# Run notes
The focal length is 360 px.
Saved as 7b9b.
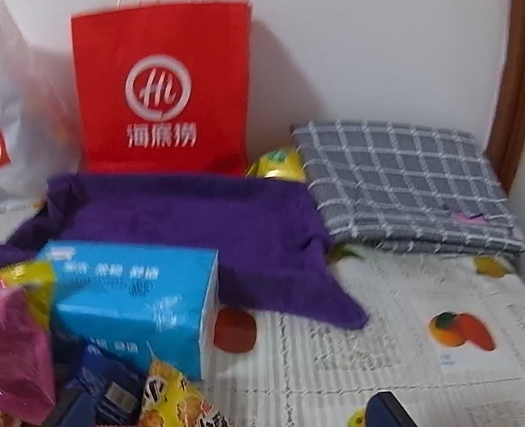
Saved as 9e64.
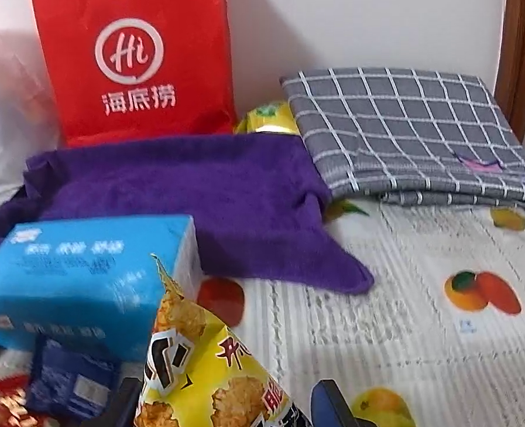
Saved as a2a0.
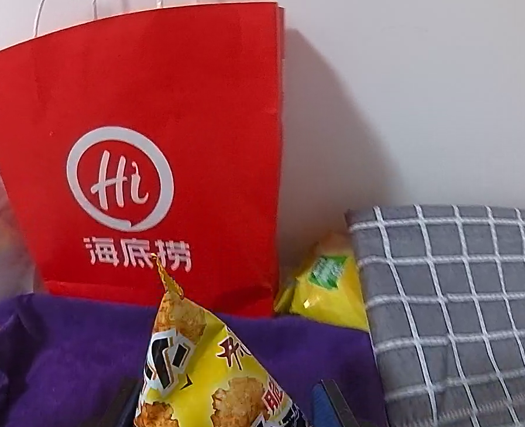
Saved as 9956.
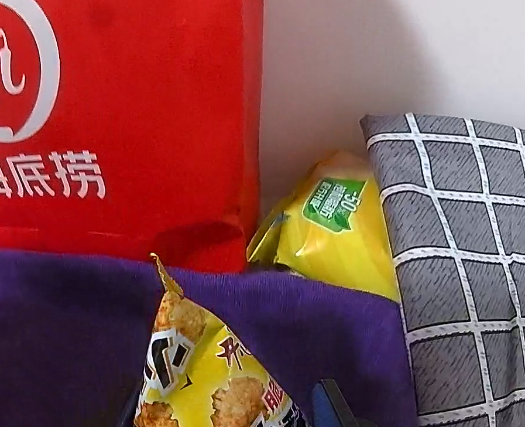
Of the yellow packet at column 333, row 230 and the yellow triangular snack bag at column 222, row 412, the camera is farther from the yellow packet.
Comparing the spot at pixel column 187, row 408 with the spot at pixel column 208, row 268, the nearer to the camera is the spot at pixel column 187, row 408.
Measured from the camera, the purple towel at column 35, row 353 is 0.167 meters away.
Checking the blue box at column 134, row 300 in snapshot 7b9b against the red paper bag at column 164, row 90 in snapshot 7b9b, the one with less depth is the blue box.
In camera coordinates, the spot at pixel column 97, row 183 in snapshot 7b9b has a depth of 0.474 meters.
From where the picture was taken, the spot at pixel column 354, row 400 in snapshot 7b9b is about 0.230 meters away.
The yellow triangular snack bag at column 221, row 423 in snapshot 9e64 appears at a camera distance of 0.082 meters.
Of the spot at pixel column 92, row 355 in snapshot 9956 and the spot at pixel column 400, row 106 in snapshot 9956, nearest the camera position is the spot at pixel column 92, row 355 in snapshot 9956.
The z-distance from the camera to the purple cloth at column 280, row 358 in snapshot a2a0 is 0.279 meters.
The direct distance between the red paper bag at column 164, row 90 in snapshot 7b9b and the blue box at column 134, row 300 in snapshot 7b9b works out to 0.304 meters.
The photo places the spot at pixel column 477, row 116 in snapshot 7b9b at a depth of 0.572 meters.
